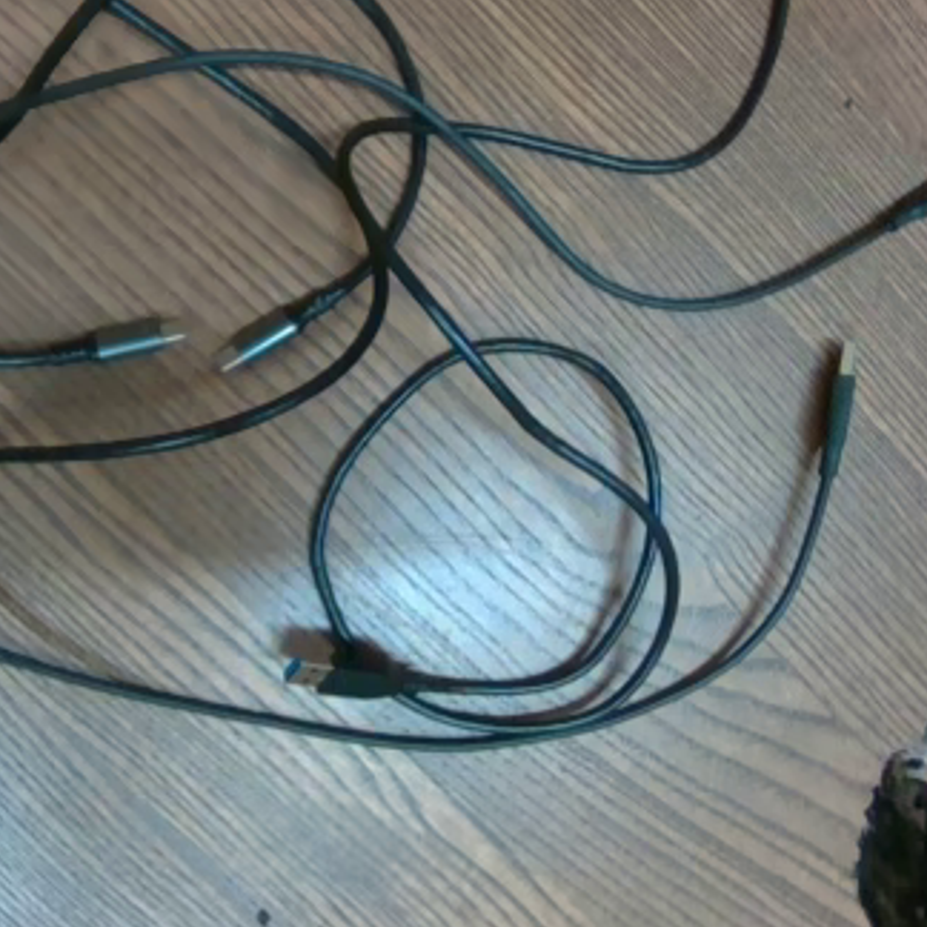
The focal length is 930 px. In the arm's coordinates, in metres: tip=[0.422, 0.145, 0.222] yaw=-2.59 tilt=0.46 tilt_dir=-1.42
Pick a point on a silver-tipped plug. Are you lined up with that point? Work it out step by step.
Silver-tipped plug: at (138, 339)
Spot straight below the gripper: (296, 560)
Offset right in the image ~ -0.052 m
Offset up in the image ~ 0.074 m
Image right, in the arm's axes = (cos(yaw), sin(yaw)) = (cos(-2.59), sin(-2.59)) = (-0.852, -0.524)
Image up, in the arm's axes = (-sin(yaw), cos(yaw)) = (0.524, -0.852)
Move = offset right * image right + offset up * image up = -0.052 * (-0.852, -0.524) + 0.074 * (0.524, -0.852) = (0.083, -0.036) m
Target = tip + move = (0.422, 0.145) + (0.083, -0.036) = (0.505, 0.109) m
Length of the move = sqrt(0.083**2 + (-0.036)**2) = 0.090 m
Lined up (within 0.02 m)? 0.090 >= 0.02, so no
